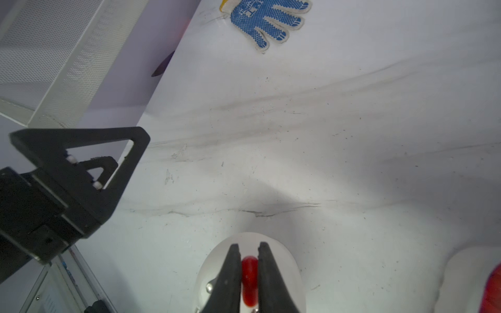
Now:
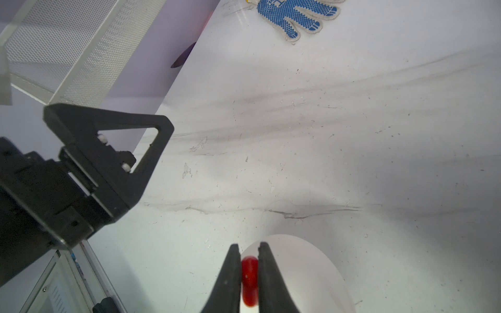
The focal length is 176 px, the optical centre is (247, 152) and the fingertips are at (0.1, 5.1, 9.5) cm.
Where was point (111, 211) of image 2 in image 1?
[82, 228]
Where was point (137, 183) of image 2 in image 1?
[109, 199]
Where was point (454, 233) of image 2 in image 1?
[393, 222]
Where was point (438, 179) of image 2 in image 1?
[382, 175]
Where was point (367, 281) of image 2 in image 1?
[323, 268]
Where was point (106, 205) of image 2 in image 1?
[76, 223]
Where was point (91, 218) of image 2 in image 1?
[64, 235]
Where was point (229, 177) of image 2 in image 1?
[207, 181]
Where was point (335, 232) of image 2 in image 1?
[298, 226]
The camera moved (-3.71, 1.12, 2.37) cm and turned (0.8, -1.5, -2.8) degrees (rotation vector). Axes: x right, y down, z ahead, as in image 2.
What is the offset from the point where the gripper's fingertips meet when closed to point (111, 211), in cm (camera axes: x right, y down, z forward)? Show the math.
In image 1: (82, 228)
Lens distortion: small
Without the rotation = (82, 228) rotated by (-0.8, 1.5, 2.8) degrees = (86, 221)
Disparity in x = 86 - 111 = -25 px
Pixels from centre = 86 - 247 = -161 px
Depth = (focal length * move right - pixels from centre * move ahead) / disparity = (176 * (-3.71) - (-161) * 2.37) / (-25) = (-652.96 - (-381.57)) / (-25) = -271.39 / (-25) = 10.9 cm
Right of the camera: about -8.4 cm
Down from the camera: about 3.4 cm
From the fingertips = (right, down, depth) - fingertips = (-8.4, 3.4, 10.9) - (0.1, 5.1, 9.5) = (-8.5, -1.7, 1.4) cm
Between the fingers? no
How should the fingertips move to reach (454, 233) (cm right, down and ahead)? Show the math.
In image 1: (393, 222)
Lens distortion: small
Without the rotation = (393, 222) rotated by (-0.8, 1.5, 2.8) degrees = (398, 234)
Disparity in x = 398 - 454 = -56 px
Pixels from centre = 398 - 247 = 151 px
Depth = (focal length * move right - pixels from centre * move ahead) / disparity = (176 * (-3.71) - 151 * 2.37) / (-56) = (-652.96 - 357.87) / (-56) = -1010.83 / (-56) = 18.1 cm
Right of the camera: about 21.4 cm
Down from the camera: about 7.8 cm
From the fingertips = (right, down, depth) - fingertips = (21.4, 7.8, 18.1) - (0.1, 5.1, 9.5) = (21.3, 2.7, 8.6) cm
Between the fingers? no
